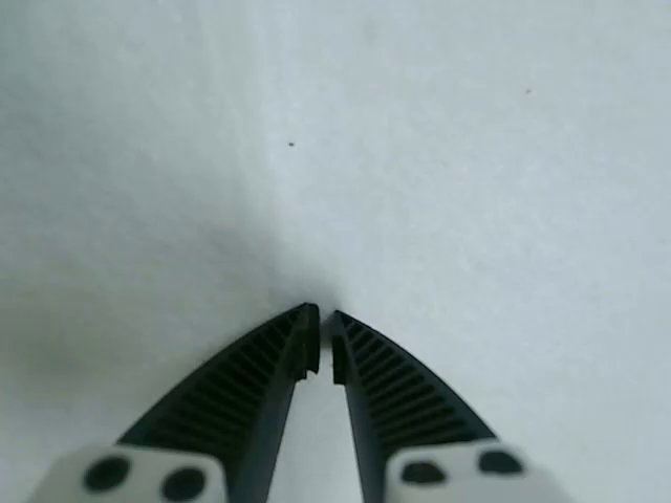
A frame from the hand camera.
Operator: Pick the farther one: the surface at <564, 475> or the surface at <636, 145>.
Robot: the surface at <564, 475>
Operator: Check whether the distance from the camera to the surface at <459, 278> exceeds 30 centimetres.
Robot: no
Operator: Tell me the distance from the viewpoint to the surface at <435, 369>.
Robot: approx. 12.1 centimetres
